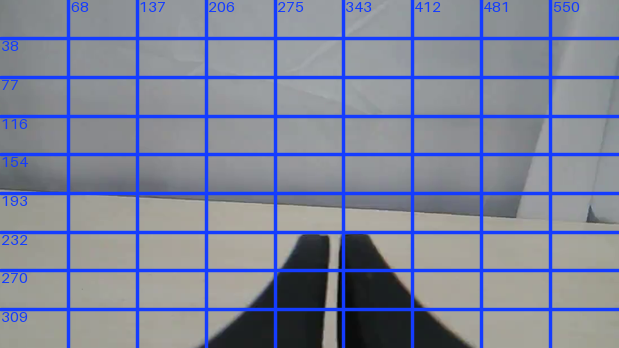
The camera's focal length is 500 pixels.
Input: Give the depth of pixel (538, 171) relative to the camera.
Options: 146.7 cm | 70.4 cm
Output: 70.4 cm
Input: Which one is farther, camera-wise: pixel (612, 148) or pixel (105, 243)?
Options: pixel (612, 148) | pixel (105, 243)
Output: pixel (612, 148)
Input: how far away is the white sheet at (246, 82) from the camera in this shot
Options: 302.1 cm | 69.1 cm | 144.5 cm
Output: 69.1 cm
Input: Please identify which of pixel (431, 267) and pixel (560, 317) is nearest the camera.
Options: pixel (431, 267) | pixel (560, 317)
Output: pixel (560, 317)
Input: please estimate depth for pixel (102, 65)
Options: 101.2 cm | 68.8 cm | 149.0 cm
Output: 68.8 cm
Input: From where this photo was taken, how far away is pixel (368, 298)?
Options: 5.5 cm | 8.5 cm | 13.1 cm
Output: 8.5 cm
